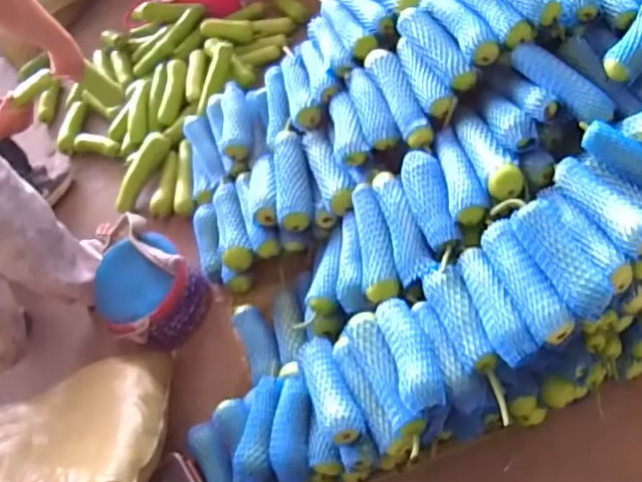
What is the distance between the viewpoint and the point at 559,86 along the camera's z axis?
105.7 centimetres

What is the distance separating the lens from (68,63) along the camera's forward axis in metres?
1.240

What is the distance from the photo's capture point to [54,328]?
1523 millimetres

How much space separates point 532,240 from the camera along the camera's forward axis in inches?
38.63

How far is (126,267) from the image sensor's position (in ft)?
4.605

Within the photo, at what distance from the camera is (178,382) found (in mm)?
1381

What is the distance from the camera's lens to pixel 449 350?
101.7 centimetres

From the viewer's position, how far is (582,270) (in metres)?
0.916
